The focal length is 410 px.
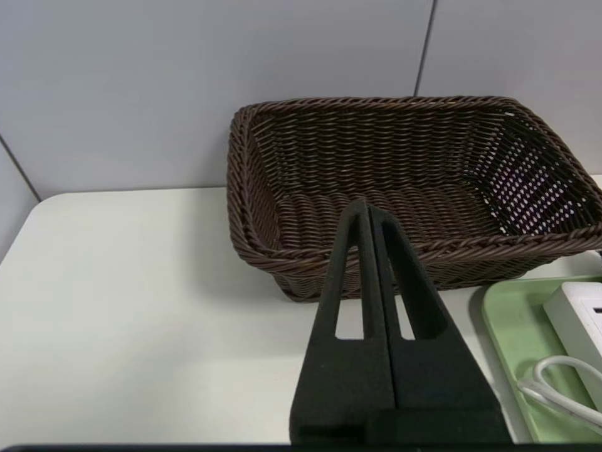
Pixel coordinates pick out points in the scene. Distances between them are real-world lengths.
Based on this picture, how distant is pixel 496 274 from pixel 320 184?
200 mm

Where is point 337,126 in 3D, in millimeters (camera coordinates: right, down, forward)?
(37, -99, 403)

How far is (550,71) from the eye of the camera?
38.6 cm

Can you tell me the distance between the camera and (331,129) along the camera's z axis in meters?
0.404

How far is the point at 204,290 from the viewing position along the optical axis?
1.219 ft

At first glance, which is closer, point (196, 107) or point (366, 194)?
point (196, 107)

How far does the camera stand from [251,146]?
0.376m

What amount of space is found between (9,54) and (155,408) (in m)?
0.314

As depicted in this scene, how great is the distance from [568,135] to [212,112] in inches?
15.64

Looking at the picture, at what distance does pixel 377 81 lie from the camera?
15.29 inches

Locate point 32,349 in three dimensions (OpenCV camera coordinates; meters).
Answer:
(-0.212, 0.098, 0.335)

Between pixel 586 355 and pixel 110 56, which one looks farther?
pixel 110 56

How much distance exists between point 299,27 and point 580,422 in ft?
1.259

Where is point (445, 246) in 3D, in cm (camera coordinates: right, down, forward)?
(10.1, 1.4, 27.4)

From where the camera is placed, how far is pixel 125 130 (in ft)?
1.360

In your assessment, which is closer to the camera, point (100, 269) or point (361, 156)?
point (100, 269)

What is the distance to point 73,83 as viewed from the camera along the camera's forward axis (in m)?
0.377

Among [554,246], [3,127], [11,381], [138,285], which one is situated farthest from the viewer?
[3,127]

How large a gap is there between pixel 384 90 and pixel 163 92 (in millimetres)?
211

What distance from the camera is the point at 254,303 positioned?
14.20 inches

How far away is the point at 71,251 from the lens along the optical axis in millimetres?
407

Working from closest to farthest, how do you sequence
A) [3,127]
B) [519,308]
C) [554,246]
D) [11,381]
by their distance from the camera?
[554,246]
[11,381]
[519,308]
[3,127]

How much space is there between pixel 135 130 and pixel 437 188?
1.066 feet
